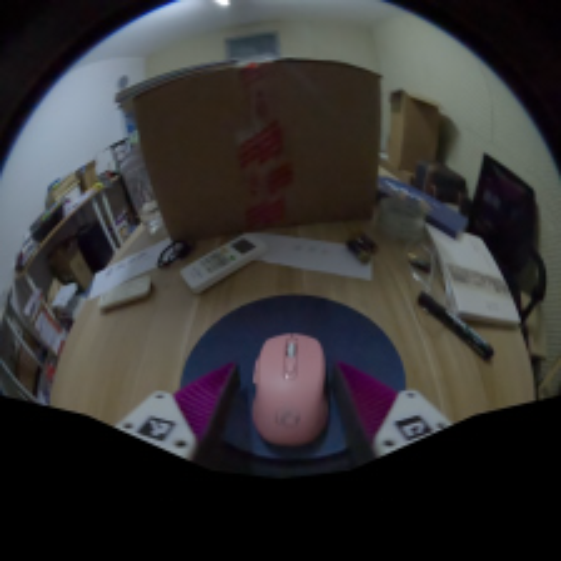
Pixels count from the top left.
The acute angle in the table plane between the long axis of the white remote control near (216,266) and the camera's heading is 53°.
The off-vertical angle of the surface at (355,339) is 89°.
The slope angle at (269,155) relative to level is 89°.
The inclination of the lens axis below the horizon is 44°.
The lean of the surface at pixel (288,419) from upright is 67°.
